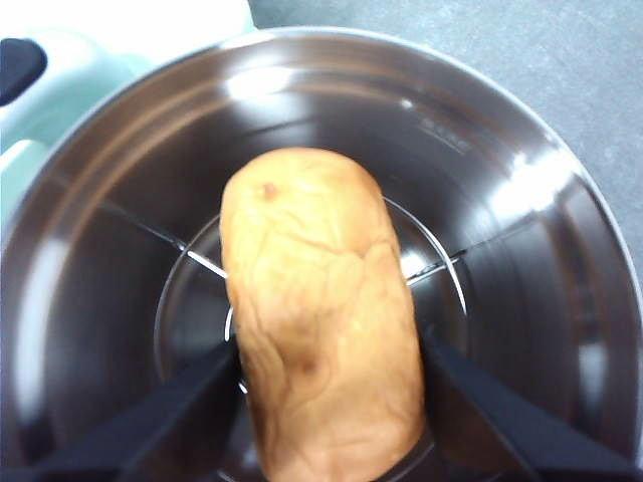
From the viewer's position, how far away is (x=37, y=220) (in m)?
0.104

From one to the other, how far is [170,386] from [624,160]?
0.287 metres

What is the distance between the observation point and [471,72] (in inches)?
4.42

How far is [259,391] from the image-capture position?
10.0cm

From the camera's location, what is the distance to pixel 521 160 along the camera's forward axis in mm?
116

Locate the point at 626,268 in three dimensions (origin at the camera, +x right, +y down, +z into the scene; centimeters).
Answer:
(7.0, 0.7, 10.7)

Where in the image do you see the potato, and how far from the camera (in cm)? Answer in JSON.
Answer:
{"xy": [316, 312], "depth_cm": 9.9}

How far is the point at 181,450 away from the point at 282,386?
0.023 meters

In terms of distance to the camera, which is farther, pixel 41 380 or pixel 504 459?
pixel 41 380

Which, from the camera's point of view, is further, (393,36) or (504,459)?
(393,36)

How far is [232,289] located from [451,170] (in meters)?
0.070

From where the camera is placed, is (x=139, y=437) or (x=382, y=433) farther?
(x=382, y=433)

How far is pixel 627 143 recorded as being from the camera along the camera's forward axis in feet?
0.904

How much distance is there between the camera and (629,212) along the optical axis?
267mm

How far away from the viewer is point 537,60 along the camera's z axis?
11.04 inches

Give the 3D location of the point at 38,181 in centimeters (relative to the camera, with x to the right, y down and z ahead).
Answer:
(-6.4, -1.3, 10.0)

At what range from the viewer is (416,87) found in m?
0.118
